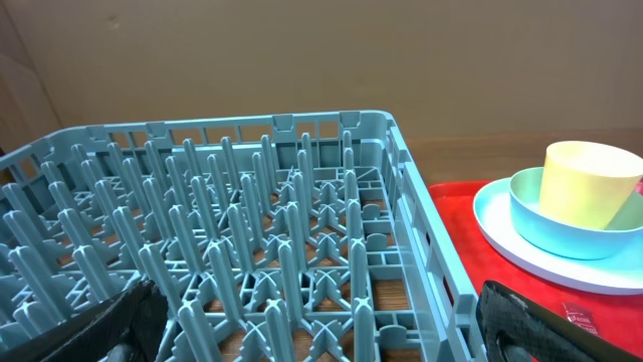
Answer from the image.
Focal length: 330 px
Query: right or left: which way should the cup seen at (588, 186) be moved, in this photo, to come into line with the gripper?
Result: left
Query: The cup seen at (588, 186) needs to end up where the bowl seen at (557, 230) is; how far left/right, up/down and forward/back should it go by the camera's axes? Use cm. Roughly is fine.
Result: left 2, down 4, forward 1
